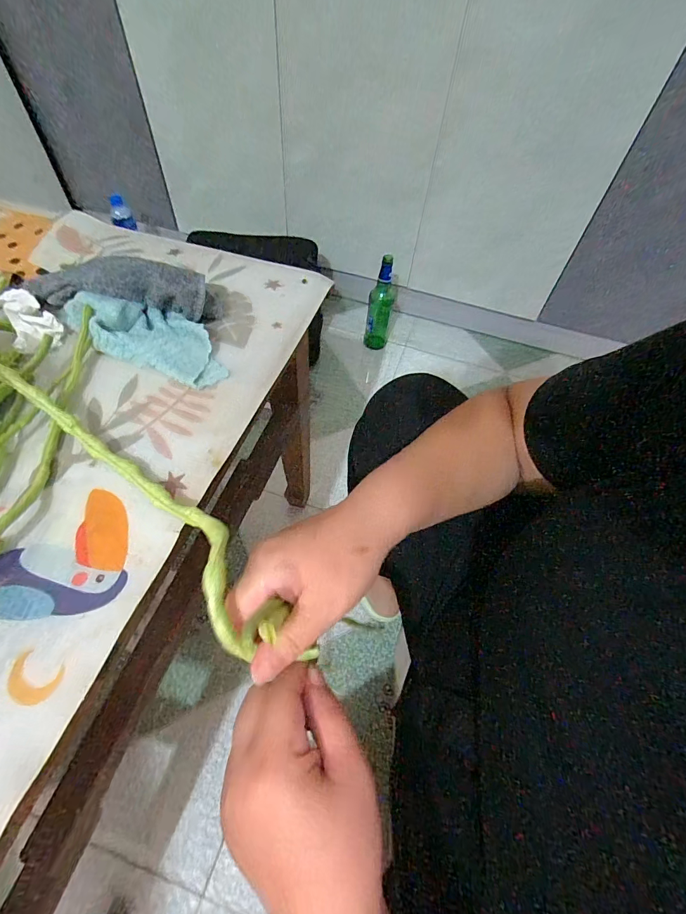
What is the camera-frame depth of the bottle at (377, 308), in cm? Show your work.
Edges: (388, 254), (374, 350)
Physical size across the view ≈ 26.2 cm
Size in the image = sqrt((388 - 374)^2 + (350 - 254)^2) = 97 px
Focal length ≈ 400 px
Distance from the camera = focal length * physical size / size in the image = 400 * 26.2 / 97 = 108.0 cm
